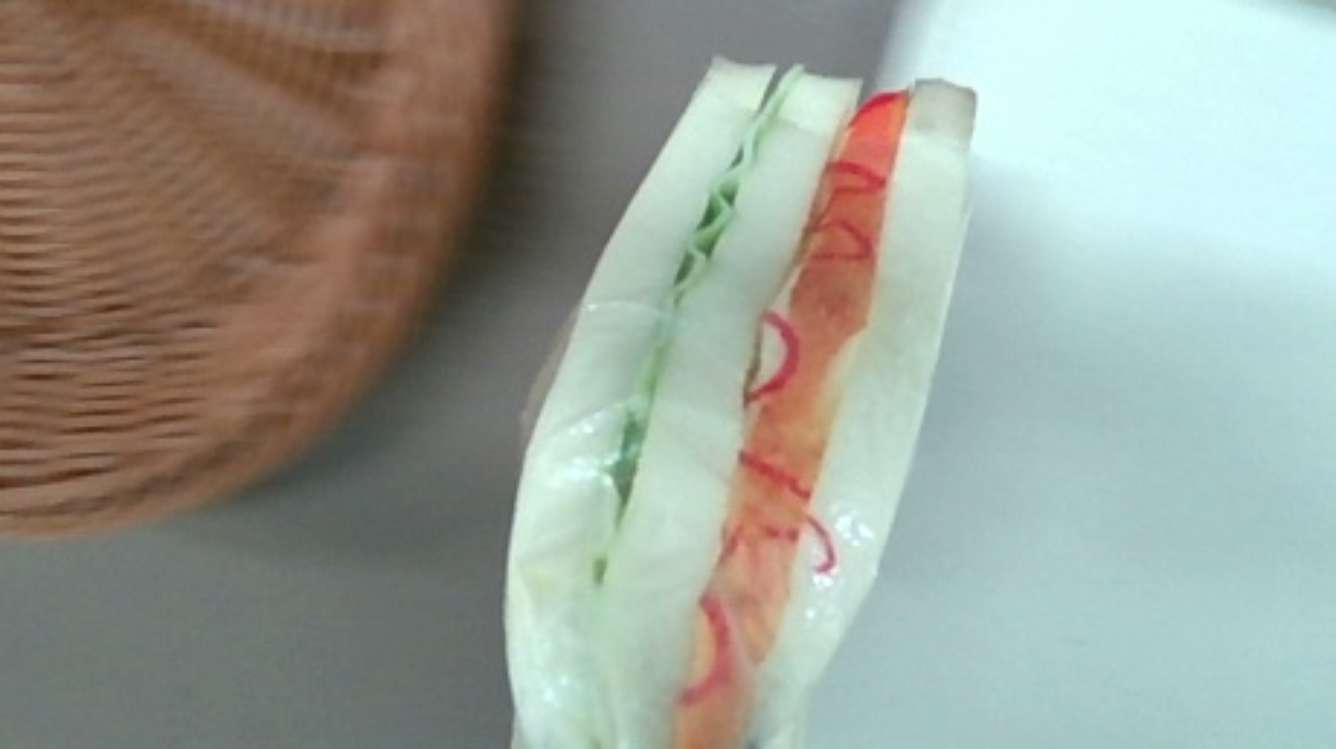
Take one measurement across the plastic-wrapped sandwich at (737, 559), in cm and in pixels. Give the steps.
Actual size ≈ 4.5 cm
Edge pixels: (521, 487), (860, 600)
Apparent size = √((860 - 521)² + (600 - 487)²) = 357 px
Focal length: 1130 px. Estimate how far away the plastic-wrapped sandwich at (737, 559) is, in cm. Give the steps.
Depth = focal length · actual size / apparent size = 1130 · 4.5 / 357 = 14.2 cm
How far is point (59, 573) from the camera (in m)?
0.353
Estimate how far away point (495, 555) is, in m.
0.331
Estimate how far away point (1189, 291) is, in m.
0.283
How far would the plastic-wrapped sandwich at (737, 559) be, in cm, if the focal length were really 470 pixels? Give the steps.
Depth = focal length · actual size / apparent size = 470 · 4.5 / 357 = 5.9 cm
